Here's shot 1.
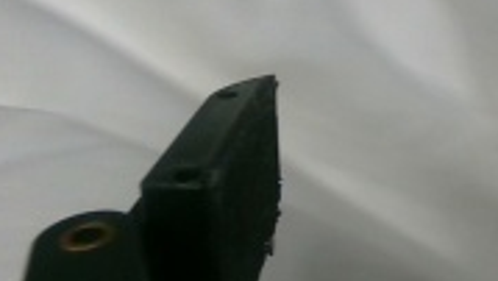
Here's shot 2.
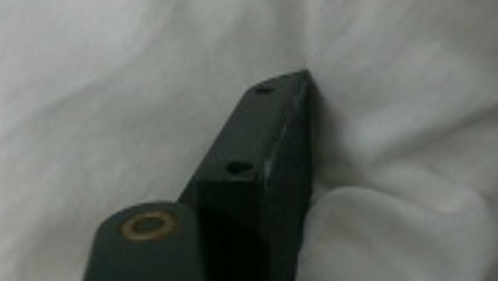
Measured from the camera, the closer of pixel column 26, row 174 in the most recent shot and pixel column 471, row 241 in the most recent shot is pixel column 471, row 241 in the most recent shot.
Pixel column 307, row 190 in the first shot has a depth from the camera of 18.4 centimeters.
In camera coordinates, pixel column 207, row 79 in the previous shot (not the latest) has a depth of 20.5 centimeters.
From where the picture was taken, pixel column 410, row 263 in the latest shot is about 9.2 centimeters away.
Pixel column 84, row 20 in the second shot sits 13.0 centimeters from the camera.
